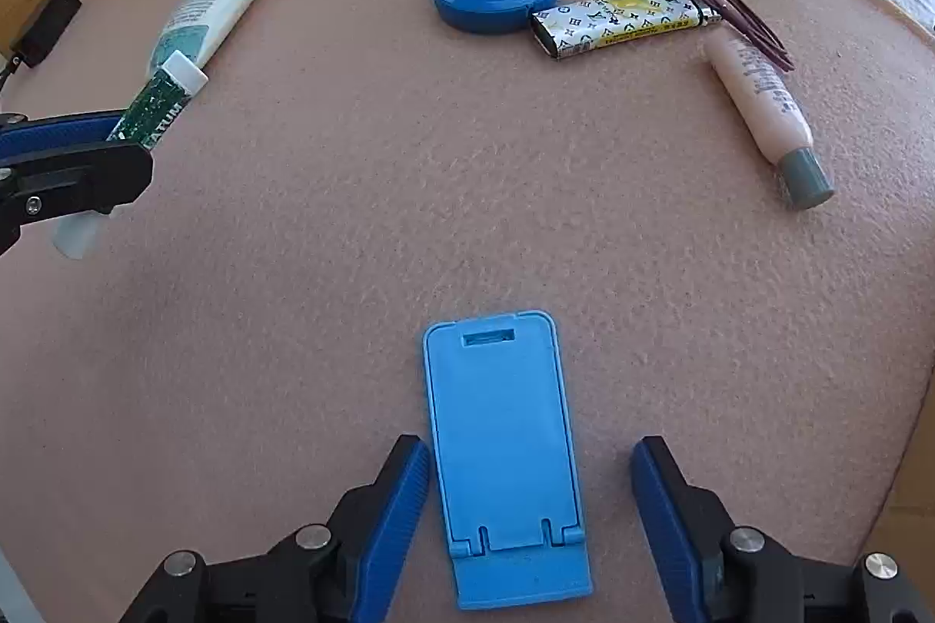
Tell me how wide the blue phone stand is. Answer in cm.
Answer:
4 centimetres
